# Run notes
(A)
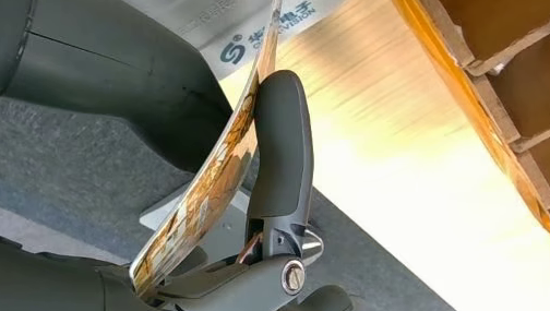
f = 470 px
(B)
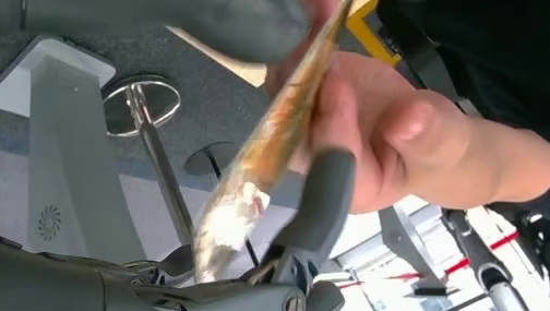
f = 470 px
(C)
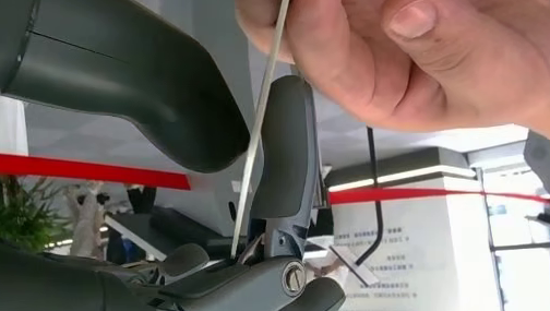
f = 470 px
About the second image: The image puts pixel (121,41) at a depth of 150.4 cm.
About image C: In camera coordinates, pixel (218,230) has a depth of 111.9 cm.
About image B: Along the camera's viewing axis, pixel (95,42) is 146.0 cm out.
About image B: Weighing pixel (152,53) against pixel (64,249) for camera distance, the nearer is pixel (64,249).
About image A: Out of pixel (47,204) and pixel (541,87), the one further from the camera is pixel (47,204).
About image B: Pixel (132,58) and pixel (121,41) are 9.8 cm apart.
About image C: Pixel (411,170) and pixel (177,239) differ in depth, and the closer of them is pixel (177,239).
